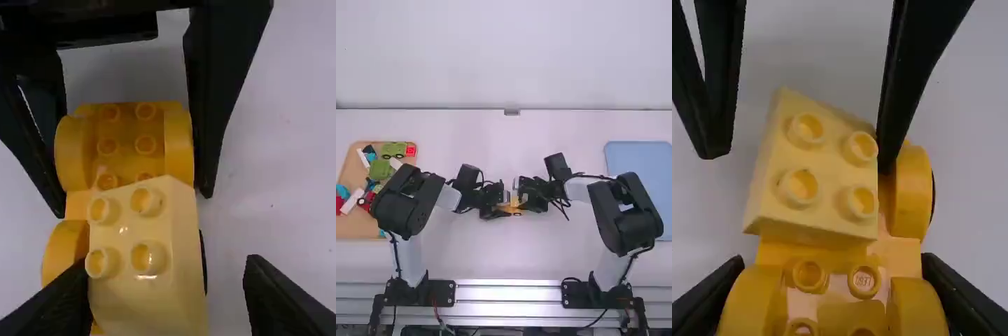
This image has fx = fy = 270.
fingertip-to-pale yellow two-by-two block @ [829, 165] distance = 4.2 centimetres
